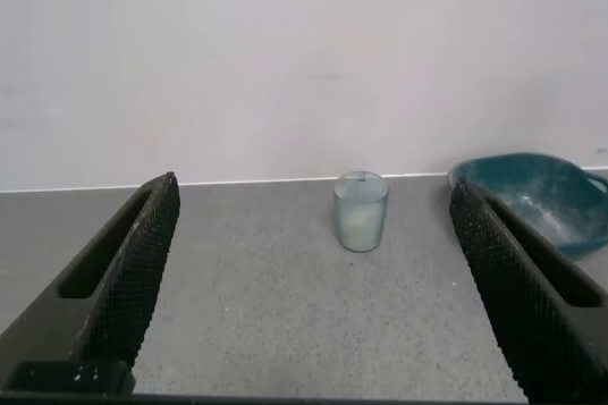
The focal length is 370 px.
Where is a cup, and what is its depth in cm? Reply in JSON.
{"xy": [361, 210], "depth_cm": 53.6}
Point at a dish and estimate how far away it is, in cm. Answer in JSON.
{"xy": [545, 201], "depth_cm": 60.7}
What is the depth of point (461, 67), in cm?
61.1
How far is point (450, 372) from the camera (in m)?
0.43
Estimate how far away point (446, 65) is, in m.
0.61
